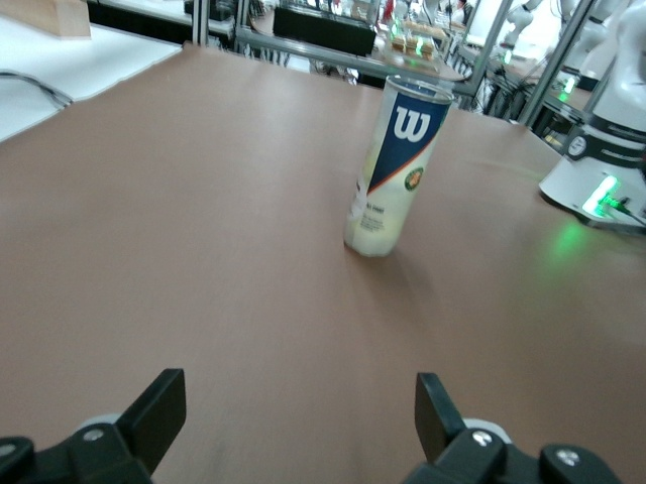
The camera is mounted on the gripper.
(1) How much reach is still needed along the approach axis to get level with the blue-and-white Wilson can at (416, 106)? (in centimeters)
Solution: 25.3 cm
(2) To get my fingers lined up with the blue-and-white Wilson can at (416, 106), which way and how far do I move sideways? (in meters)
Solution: right 0.102 m
